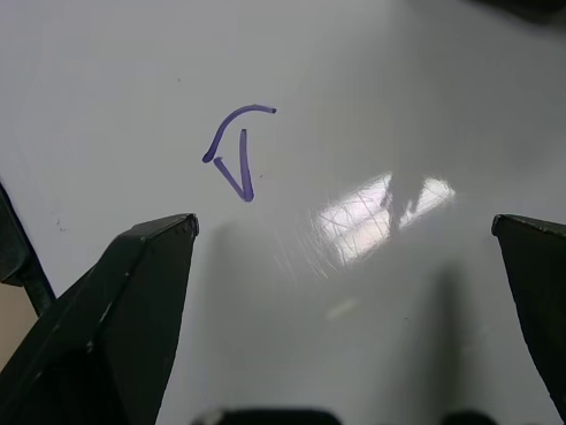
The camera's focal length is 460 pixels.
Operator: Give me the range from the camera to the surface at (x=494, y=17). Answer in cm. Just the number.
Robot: 14.7
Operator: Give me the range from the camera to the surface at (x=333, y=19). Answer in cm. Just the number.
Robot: 14.7
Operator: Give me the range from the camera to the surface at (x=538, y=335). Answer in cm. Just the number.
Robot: 8.4
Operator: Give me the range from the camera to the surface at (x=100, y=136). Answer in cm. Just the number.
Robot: 12.8
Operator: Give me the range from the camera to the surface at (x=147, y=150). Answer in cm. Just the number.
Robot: 12.8
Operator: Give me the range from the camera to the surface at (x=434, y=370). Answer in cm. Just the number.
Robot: 10.9
